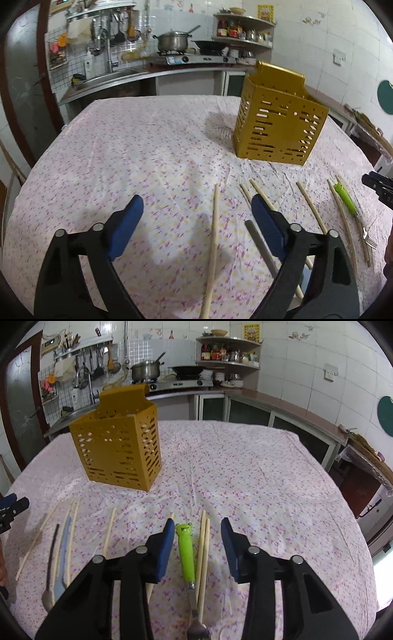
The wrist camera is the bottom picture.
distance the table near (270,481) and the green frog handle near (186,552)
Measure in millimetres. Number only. 207
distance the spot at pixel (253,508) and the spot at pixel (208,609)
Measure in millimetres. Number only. 160
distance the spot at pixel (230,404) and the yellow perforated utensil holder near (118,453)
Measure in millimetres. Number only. 1319
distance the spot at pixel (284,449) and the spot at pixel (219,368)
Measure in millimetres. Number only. 1479
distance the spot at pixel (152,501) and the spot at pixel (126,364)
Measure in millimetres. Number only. 1479
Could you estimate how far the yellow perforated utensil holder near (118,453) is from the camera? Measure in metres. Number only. 0.204
